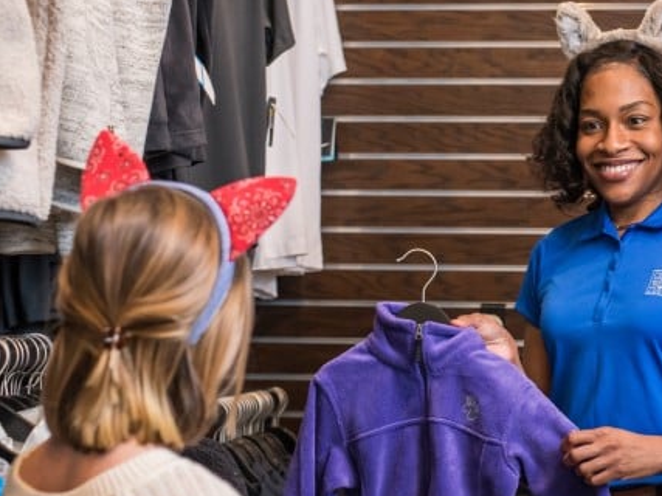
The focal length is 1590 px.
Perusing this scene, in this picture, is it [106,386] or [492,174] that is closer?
[106,386]

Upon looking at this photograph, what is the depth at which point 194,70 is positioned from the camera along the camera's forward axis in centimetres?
323

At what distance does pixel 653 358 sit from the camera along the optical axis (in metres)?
2.73

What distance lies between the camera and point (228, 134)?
360 cm

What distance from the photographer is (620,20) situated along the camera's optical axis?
15.3 feet

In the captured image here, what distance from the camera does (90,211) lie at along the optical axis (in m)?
1.88

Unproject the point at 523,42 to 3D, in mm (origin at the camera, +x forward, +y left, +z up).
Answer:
(4725, -573, 614)

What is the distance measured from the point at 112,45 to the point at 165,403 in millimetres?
1048

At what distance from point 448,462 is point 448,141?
2057mm

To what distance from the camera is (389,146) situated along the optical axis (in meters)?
4.83

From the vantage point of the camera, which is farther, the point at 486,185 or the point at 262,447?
the point at 486,185

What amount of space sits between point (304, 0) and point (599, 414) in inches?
82.6

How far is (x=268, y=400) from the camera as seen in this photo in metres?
3.98

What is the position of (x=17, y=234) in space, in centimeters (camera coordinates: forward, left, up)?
(296, 56, 2)

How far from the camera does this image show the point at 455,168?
4.79 metres

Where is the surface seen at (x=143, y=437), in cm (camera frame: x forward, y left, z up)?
(186, 22, -22)

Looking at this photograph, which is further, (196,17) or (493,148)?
(493,148)

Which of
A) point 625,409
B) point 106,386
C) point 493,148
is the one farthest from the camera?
point 493,148

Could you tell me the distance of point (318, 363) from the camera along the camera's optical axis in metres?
4.86

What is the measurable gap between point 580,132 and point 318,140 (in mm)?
1689

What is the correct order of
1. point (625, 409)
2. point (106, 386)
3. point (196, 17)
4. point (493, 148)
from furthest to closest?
1. point (493, 148)
2. point (196, 17)
3. point (625, 409)
4. point (106, 386)

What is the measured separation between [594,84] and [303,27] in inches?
67.2

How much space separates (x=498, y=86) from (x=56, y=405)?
3062 mm
